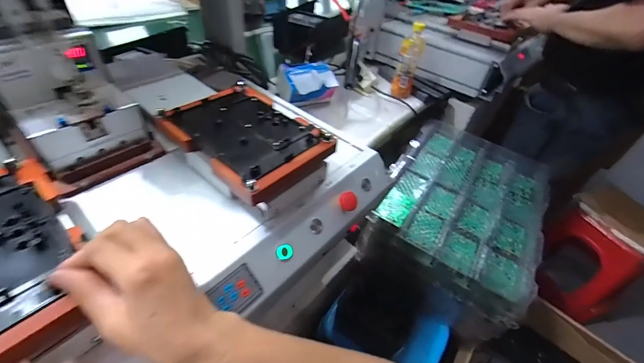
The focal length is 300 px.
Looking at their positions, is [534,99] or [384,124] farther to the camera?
[534,99]

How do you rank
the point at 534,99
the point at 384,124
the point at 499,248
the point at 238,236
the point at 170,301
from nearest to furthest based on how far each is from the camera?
1. the point at 170,301
2. the point at 238,236
3. the point at 499,248
4. the point at 384,124
5. the point at 534,99

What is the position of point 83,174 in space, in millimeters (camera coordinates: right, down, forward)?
(-318, -9, 400)

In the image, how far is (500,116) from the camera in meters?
1.185

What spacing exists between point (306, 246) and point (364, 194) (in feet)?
0.437

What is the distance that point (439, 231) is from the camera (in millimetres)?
672

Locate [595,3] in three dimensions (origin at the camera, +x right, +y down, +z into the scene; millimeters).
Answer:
(617, -400, 675)

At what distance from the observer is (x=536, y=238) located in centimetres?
65.6

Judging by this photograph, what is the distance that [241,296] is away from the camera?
0.339 m

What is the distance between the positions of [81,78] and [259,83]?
32.2 cm

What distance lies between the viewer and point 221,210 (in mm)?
397

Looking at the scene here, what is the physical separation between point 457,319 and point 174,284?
2.294 feet

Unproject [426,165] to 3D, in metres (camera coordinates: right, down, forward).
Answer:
(0.289, -0.045, 0.827)

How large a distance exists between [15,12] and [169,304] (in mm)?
334

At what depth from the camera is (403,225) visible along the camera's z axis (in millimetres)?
634

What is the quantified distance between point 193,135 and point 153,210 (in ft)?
0.359

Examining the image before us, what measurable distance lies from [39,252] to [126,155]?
0.639ft

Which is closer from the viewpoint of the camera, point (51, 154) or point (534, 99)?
point (51, 154)

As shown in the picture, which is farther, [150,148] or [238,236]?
[150,148]

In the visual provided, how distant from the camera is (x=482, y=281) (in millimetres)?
587

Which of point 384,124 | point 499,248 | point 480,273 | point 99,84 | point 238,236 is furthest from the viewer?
point 384,124

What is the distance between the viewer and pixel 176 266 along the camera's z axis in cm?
24.0

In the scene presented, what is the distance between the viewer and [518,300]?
1.846 ft
